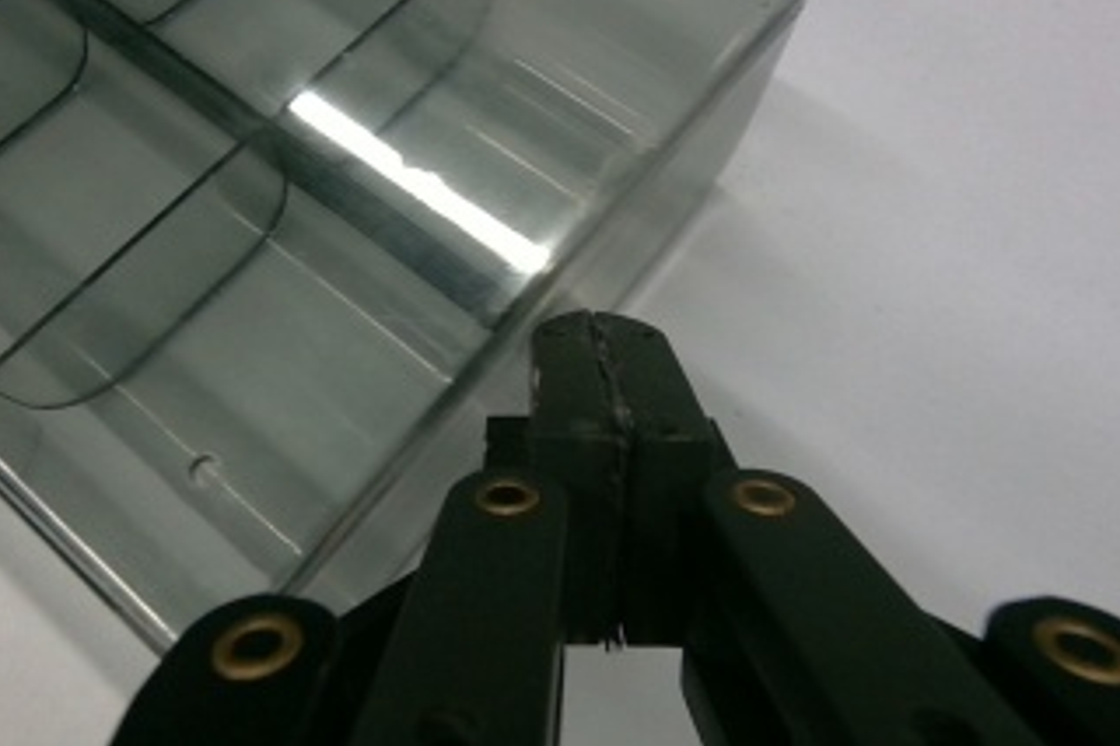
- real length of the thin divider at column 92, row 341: 6.6 cm
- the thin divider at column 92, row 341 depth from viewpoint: 14.6 cm
